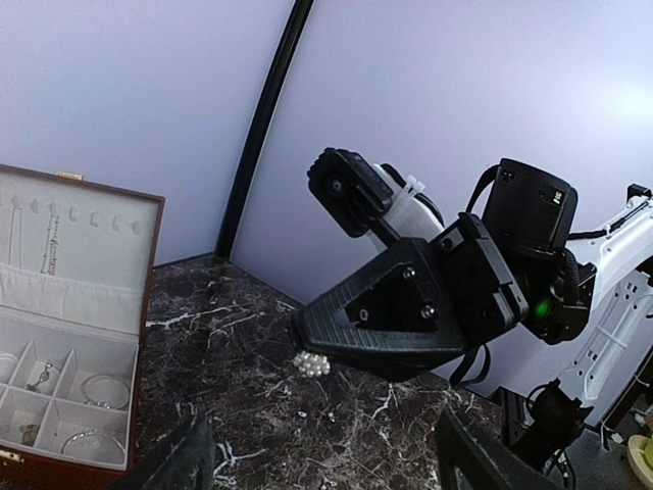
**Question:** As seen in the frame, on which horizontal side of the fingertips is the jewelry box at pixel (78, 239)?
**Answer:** left

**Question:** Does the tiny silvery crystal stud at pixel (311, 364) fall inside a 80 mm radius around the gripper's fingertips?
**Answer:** yep

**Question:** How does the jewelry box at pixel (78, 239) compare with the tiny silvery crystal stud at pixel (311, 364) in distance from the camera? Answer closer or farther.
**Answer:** farther

